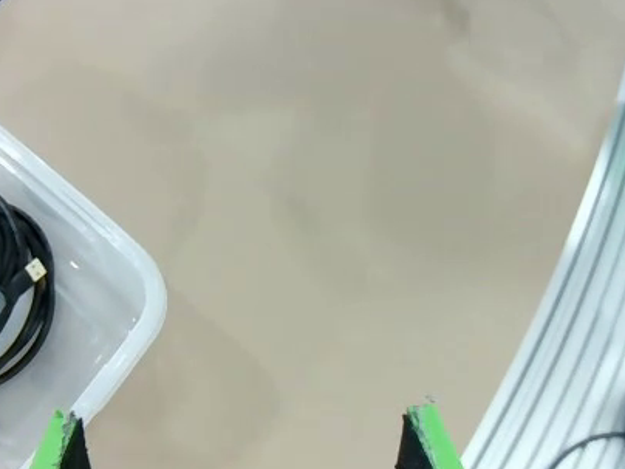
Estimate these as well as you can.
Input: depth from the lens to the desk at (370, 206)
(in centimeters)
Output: 46.3
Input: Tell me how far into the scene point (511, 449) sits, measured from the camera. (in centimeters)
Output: 56.2
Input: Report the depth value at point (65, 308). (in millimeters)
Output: 386
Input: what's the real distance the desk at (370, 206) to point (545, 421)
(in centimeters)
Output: 33.8
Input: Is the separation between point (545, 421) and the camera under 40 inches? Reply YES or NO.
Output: YES
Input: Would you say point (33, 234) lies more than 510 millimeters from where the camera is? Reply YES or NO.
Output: NO
